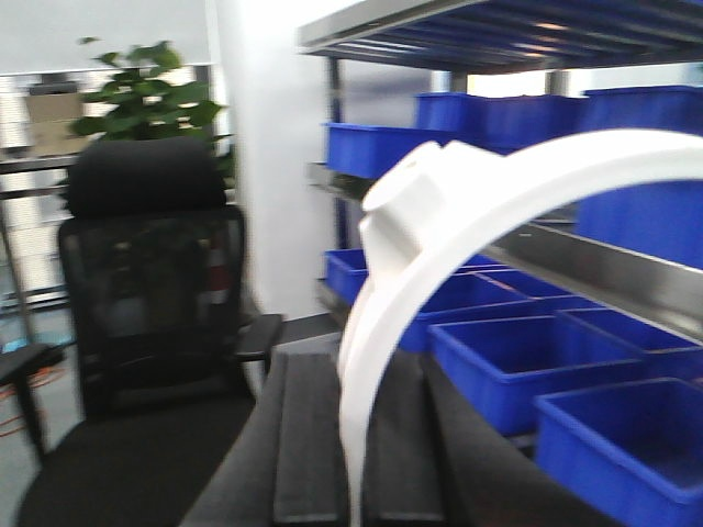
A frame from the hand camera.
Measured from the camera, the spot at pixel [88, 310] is 1.49 meters away.
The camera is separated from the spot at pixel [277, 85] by 2.37 meters.
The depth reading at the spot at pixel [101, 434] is 1.37 meters.
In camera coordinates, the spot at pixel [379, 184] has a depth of 0.10 meters.
